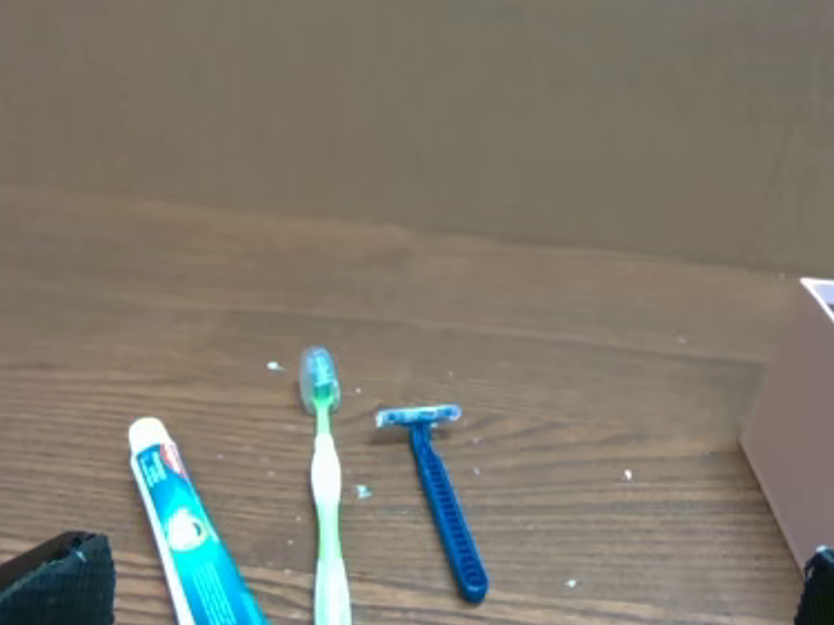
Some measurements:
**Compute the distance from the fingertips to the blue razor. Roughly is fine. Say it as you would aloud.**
two hundred seventy-seven millimetres

